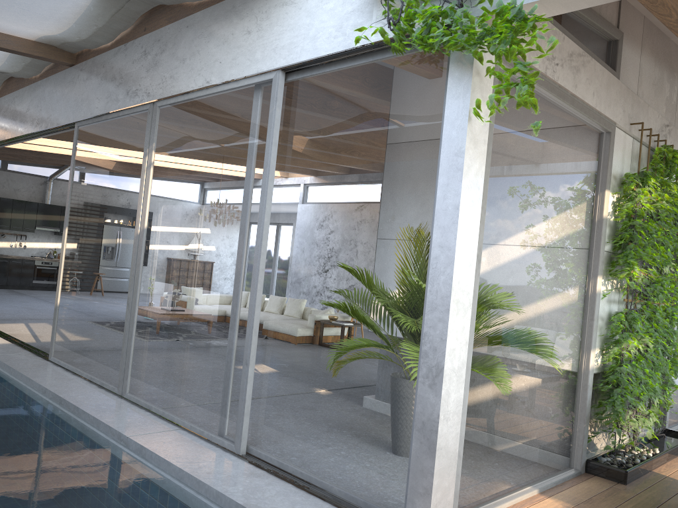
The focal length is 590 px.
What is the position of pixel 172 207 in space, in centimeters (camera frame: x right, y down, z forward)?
(-143, -40, 504)

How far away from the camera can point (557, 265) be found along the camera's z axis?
3.98 m

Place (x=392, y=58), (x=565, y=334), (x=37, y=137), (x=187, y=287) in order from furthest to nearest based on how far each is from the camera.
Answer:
(x=37, y=137)
(x=187, y=287)
(x=565, y=334)
(x=392, y=58)

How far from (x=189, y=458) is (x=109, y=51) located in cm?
442

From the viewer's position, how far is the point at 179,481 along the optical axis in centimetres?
369

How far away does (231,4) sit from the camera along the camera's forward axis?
4.65 metres

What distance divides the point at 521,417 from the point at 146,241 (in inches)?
138

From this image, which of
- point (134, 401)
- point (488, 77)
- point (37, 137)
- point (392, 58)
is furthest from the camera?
point (37, 137)

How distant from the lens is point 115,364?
5523mm

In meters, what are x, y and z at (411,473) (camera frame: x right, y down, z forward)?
(0.38, 1.15, 3.06)

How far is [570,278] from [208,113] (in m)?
3.07

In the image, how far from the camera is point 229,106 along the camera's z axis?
457 cm

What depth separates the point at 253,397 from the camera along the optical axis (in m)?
4.18

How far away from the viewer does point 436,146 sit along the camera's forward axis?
128 inches

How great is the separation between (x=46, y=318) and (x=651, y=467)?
30.7 ft

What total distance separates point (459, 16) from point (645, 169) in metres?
2.66

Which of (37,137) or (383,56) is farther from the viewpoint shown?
(37,137)

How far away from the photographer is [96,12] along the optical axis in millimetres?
5642

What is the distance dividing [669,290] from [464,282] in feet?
9.22

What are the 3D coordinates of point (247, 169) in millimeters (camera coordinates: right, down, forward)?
(-676, -622, 4330)

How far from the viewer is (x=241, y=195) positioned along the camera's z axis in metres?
4.35

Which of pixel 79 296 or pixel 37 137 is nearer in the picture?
pixel 79 296

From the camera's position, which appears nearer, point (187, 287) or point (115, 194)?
point (187, 287)
